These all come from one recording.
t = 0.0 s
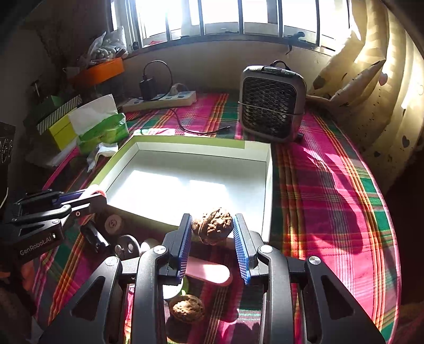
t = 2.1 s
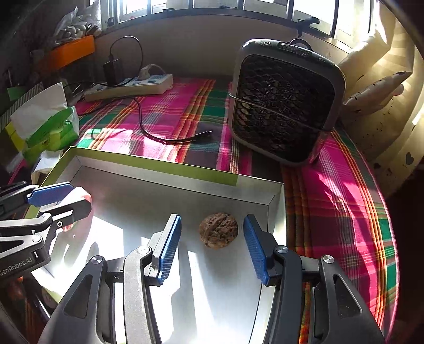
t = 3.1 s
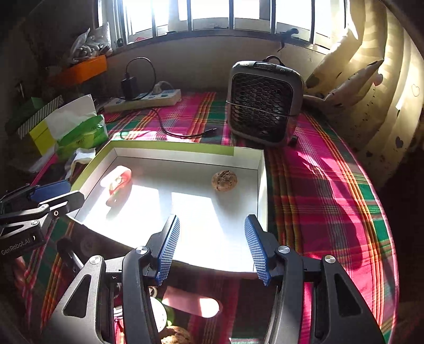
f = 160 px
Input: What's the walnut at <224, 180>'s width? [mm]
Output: 30
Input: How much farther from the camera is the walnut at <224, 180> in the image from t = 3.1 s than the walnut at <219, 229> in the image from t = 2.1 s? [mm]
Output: 72
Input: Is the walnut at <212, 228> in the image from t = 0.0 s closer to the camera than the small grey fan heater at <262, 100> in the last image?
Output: yes
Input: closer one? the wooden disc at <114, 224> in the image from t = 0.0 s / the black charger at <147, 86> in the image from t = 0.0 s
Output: wooden disc
